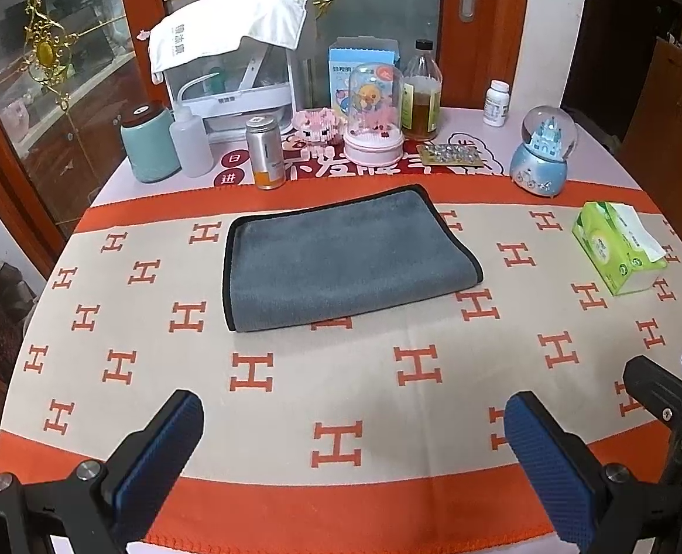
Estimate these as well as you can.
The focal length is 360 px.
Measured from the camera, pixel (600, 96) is 88.2 inches away.
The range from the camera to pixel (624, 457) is 10.5 inches.
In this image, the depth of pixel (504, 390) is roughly 13.3 inches.
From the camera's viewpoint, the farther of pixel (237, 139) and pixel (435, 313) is pixel (237, 139).
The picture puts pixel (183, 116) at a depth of 21.1 inches.
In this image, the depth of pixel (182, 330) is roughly 15.8 inches.
